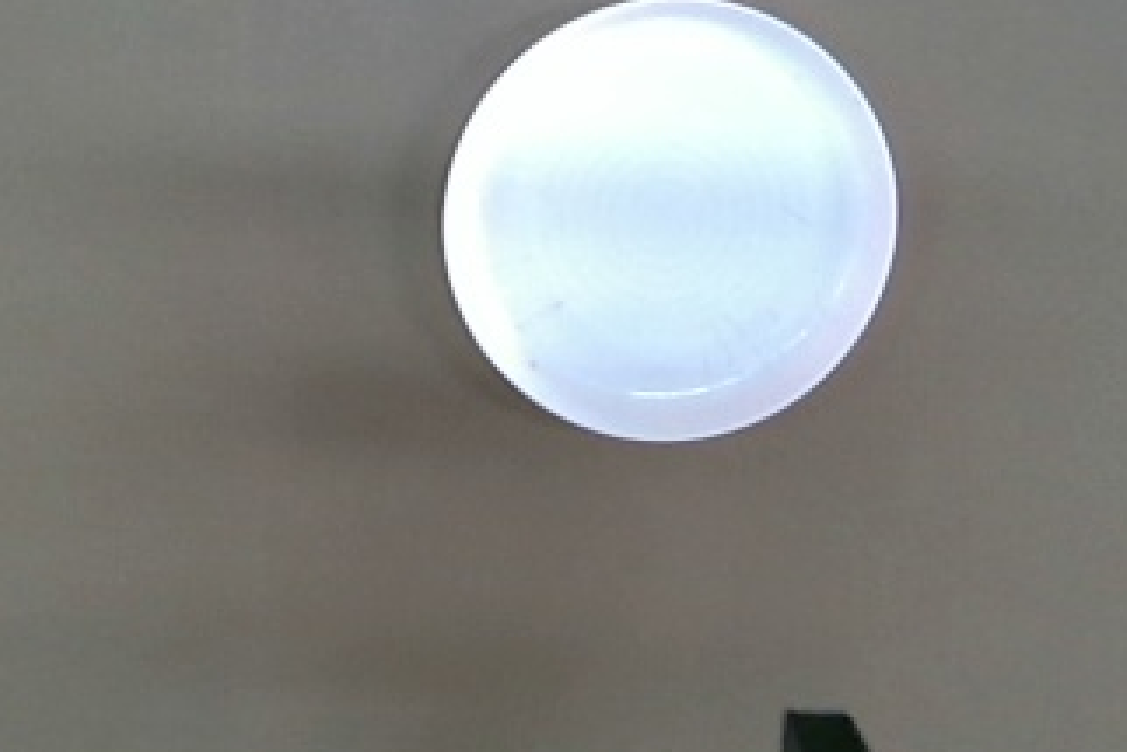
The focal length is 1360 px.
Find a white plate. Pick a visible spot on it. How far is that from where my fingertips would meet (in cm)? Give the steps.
Where the fingertips would meet: pixel (395, 743), depth ≈ 16.4 cm
White plate: pixel (673, 176), depth ≈ 56.3 cm
Ahead = object depth - fingertip depth = 56.3 - 16.4 = 39.9 cm
Right of the fingertips ≈ 8.9 cm
Down from the fingertips ≈ -9.0 cm
Total distance = √(ahead² + right² + down²) = √(39.9² + 8.9² + (-9.0)²) = 41.9 cm
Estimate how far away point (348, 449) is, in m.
0.590
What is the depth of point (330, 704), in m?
0.616
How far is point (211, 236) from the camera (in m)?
0.570
